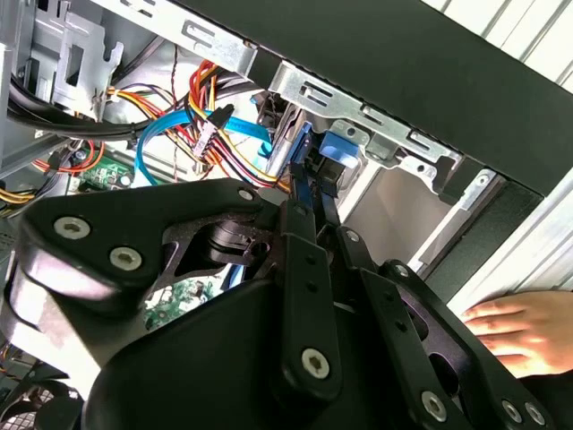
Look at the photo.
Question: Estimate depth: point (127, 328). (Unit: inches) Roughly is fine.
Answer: It's about 3 in away.

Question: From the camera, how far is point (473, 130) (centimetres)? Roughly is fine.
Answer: That's 13 cm.

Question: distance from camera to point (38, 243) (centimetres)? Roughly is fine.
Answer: 6 cm, roughly.

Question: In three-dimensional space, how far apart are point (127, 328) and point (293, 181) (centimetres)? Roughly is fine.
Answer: Best guess: 9 cm.

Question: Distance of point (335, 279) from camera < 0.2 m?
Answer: yes

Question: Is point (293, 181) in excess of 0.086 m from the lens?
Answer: yes

